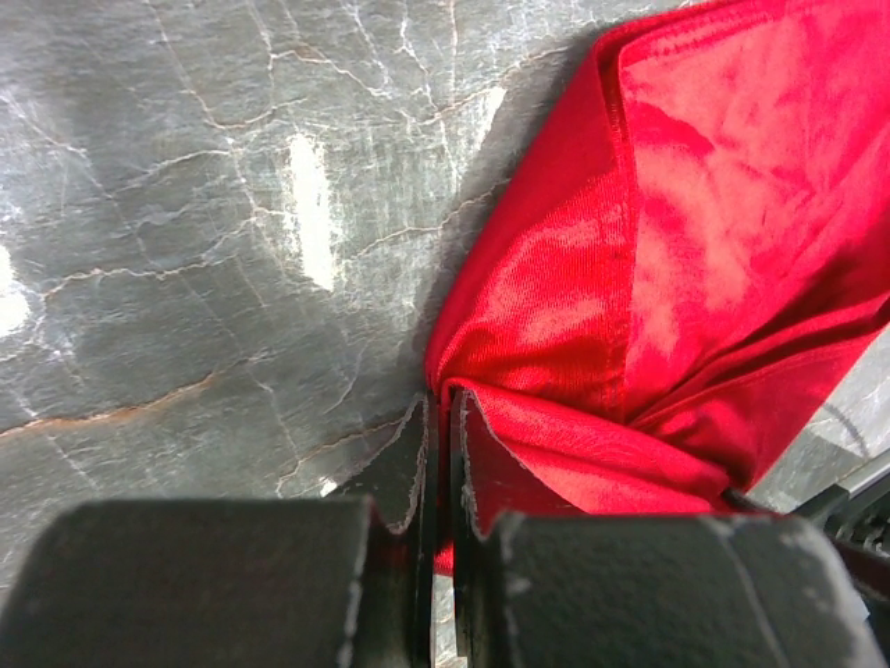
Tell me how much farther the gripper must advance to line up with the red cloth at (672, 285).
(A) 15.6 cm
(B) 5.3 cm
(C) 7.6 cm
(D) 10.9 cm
B

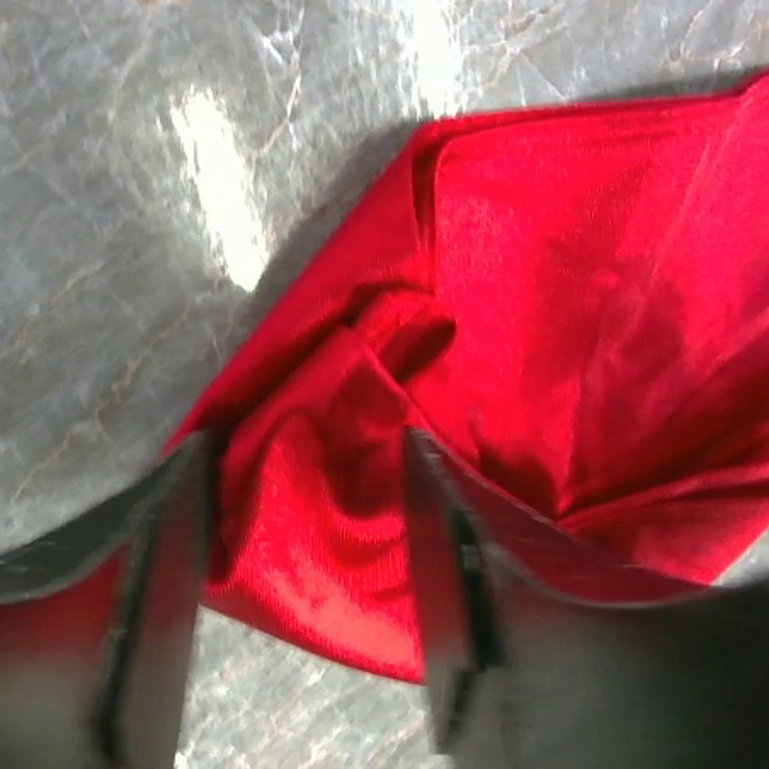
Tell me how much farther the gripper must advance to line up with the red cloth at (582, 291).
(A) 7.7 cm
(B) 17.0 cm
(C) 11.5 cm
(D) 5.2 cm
D

